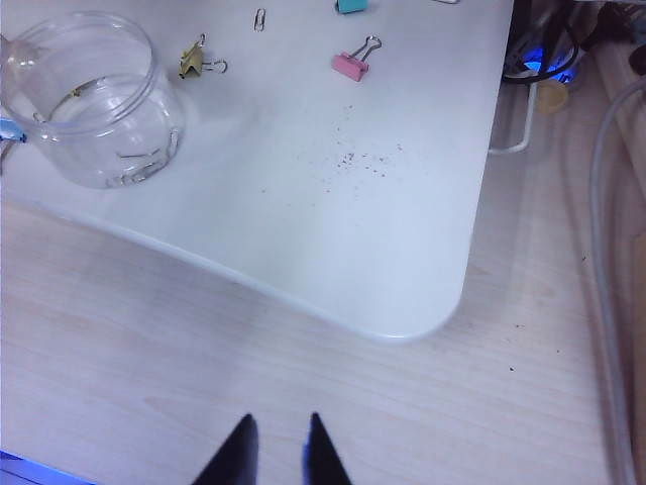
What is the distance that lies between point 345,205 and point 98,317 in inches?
7.93

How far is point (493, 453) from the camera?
1.012ft

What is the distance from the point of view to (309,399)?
321mm

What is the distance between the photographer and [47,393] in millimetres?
319

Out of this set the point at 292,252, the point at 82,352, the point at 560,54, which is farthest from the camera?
the point at 560,54

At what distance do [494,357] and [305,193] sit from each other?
181 millimetres

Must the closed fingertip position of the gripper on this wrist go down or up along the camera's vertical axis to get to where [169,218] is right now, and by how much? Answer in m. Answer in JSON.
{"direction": "up", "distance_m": 0.052}

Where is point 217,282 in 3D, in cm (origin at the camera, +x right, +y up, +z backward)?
(-8.6, -3.2, -35.6)

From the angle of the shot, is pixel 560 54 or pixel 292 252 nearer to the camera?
pixel 292 252

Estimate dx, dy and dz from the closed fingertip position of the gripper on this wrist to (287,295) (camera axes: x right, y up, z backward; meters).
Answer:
(-0.018, 0.002, -0.197)

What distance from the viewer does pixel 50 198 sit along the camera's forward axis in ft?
1.051

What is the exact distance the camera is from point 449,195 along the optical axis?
326mm

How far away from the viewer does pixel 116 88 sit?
36.3 centimetres

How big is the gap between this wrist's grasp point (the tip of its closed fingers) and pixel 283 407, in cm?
23.7

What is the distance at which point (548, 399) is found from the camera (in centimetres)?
32.4

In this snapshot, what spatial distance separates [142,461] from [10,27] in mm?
371

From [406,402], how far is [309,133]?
0.680 ft

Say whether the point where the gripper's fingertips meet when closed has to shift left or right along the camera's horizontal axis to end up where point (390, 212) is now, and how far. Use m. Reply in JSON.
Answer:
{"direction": "right", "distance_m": 0.052}

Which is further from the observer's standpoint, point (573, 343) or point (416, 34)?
point (416, 34)

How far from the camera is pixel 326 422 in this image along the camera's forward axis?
31.5cm

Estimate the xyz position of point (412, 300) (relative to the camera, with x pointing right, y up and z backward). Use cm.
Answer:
(5.3, -3.8, -29.3)

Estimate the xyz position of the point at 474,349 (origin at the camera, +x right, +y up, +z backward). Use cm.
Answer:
(10.7, -7.9, -33.8)

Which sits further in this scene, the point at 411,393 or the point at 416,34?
the point at 416,34

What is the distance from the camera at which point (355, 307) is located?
290mm

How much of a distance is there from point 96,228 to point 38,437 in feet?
0.472

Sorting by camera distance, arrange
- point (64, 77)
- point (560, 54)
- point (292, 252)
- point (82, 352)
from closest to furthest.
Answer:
point (292, 252) < point (82, 352) < point (64, 77) < point (560, 54)

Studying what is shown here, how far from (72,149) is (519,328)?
1.125 feet
